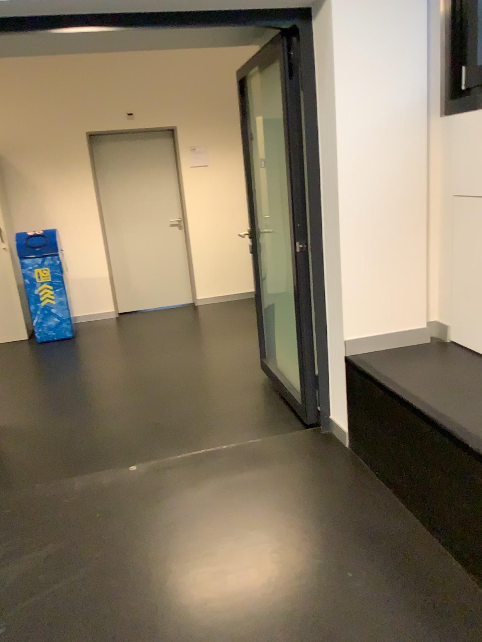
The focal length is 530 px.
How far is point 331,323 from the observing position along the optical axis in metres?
2.62

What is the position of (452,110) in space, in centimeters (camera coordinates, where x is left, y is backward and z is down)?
(-97, -243, -93)

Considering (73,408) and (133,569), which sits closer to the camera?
(133,569)

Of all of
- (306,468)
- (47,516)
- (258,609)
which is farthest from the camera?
(306,468)

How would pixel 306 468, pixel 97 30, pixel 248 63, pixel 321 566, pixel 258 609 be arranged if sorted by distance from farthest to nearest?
pixel 248 63 → pixel 306 468 → pixel 97 30 → pixel 321 566 → pixel 258 609

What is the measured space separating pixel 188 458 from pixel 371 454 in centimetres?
92

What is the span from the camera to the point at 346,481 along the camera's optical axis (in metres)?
2.38

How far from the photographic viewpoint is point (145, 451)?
9.41ft

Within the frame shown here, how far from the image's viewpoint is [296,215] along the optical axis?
270 centimetres

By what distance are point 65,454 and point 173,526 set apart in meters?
1.02

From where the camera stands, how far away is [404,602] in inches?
67.5

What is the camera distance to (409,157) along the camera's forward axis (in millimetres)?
2410

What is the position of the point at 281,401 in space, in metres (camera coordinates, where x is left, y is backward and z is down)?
(-0.26, -3.37, 0.55)

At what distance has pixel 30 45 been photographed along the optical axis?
2549 mm

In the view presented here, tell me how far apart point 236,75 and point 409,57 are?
1.37 metres

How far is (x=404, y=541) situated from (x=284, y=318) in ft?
5.62

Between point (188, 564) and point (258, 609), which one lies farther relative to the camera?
point (188, 564)

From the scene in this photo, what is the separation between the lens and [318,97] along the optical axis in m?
2.35

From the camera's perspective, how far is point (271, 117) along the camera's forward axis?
3.10 meters

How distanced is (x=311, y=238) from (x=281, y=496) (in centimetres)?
123

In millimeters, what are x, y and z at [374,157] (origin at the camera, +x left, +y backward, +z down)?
(-596, -2363, -694)

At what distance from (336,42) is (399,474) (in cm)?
180

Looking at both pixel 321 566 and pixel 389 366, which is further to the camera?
pixel 389 366
